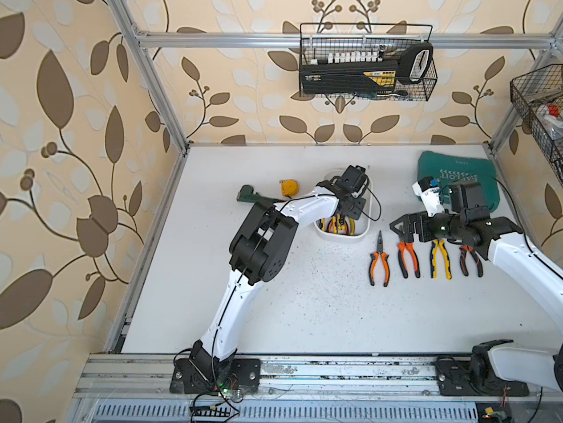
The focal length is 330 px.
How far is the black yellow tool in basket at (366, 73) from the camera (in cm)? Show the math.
Real size ≈ 11.2 cm
Edges: (364, 51), (369, 95)
Size in the image = sqrt((369 - 364)^2 + (95 - 51)^2) = 44 px
Distance = focal length * real size / size in the image = 330 * 11.2 / 44 = 84.0 cm
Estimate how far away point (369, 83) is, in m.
0.855
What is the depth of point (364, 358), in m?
0.781
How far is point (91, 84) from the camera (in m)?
0.786
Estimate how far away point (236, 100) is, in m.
1.115
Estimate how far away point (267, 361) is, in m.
0.784
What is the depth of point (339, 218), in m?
0.989
